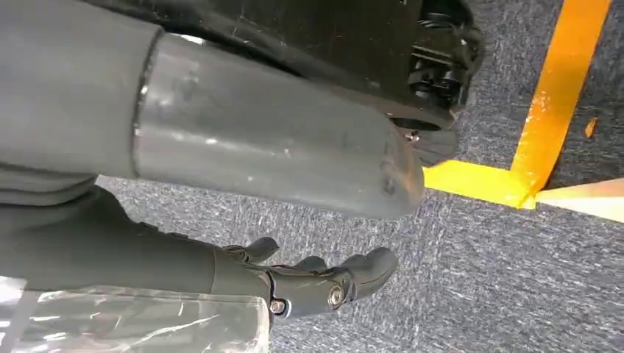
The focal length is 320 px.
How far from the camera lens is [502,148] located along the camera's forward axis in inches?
22.30

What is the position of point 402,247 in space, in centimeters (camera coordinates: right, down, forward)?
(18.0, 13.7, 63.5)

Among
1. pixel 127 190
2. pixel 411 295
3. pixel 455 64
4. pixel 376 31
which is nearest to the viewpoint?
pixel 376 31

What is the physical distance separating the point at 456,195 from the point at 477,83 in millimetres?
213

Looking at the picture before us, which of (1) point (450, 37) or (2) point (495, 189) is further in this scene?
(2) point (495, 189)

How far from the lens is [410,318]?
24.53 inches

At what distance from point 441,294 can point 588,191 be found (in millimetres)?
381

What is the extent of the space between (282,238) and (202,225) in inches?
9.70

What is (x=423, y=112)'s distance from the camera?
21.9cm

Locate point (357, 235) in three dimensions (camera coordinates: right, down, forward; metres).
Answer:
(0.096, 0.121, 0.676)

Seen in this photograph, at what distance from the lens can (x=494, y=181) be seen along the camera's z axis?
569 millimetres

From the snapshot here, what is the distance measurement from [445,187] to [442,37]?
44.8cm

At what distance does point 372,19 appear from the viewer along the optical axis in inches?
6.79

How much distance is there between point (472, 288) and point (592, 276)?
17.7cm

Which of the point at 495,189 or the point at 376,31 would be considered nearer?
the point at 376,31

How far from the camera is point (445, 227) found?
60.2 centimetres

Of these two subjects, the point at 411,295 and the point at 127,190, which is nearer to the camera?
the point at 411,295

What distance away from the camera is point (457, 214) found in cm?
59.3

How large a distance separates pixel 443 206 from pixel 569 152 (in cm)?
21.8

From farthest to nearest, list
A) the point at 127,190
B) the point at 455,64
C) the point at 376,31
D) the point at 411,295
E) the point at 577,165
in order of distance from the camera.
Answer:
the point at 127,190 > the point at 411,295 > the point at 577,165 > the point at 455,64 > the point at 376,31

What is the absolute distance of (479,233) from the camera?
57.6 cm

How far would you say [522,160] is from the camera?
1.806ft

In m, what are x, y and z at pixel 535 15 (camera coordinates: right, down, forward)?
(0.389, -0.285, 0.550)
